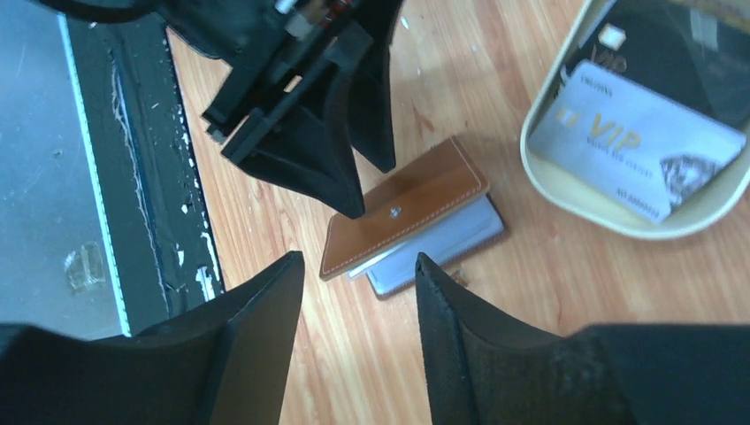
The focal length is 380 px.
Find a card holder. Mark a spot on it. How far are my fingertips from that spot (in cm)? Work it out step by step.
Where the fingertips would meet: pixel (356, 260), depth ≈ 14.9 cm
Card holder: pixel (436, 190), depth ≈ 20.9 cm
Ahead = object depth - fingertip depth = 20.9 - 14.9 = 6.0 cm
Right of the fingertips ≈ 4.1 cm
Down from the fingertips ≈ -3.0 cm
Distance = sqrt(ahead^2 + right^2 + down^2) = sqrt(6.0^2 + 4.1^2 + (-3.0)^2) = 7.9 cm
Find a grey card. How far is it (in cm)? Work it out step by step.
Pixel: (646, 150)
Edges: (607, 195), (660, 96)
Span in pixels = sqrt((660 - 607)^2 + (195 - 96)^2) = 112 px
True span ≈ 5.7 cm
Distance from the camera = focal length * true span / span in pixels = 380 * 5.7 / 112 = 19.3 cm
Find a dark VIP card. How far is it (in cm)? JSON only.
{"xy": [657, 42], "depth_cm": 19.9}
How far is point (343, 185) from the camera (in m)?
0.204
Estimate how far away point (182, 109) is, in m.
0.348
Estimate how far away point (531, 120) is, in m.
0.211
